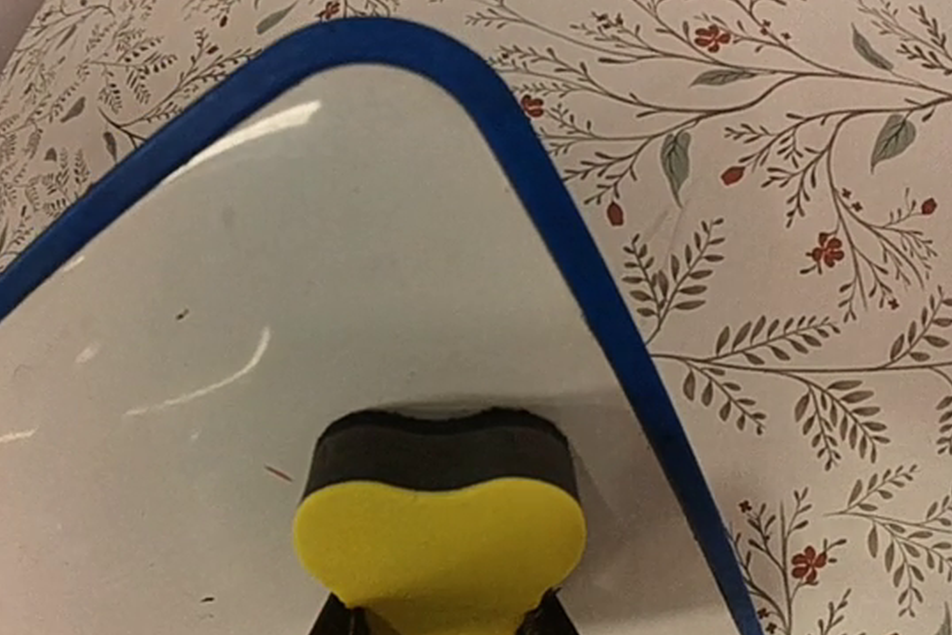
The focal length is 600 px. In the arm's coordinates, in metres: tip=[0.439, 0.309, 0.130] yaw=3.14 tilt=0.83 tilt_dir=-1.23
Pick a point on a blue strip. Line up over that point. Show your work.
Blue strip: at (409, 46)
Where the gripper would land: (443, 593)
Error right in the image ≈ 0.018 m, after correcting for the viewing angle (in raw pixels, the point is left of the landing spot)
Error up in the image ≈ 0.064 m
Image right, in the arm's axes = (cos(yaw), sin(yaw)) = (cos(3.14), sin(3.14)) = (-1.000, 0.002)
Image up, in the arm's axes = (-sin(yaw), cos(yaw)) = (-0.002, -1.000)
Move = error right × image right + error up × image up = 0.018 × (-1.000, 0.002) + 0.064 × (-0.002, -1.000) = (-0.018, -0.064) m
Target = tip + move = (0.439, 0.309) + (-0.018, -0.064) = (0.421, 0.245) m
Distance to move = √((-0.018)² + (-0.064)²) = 0.066 m
Lined up already (within 0.02 m)? 0.066 ≥ 0.02, so no
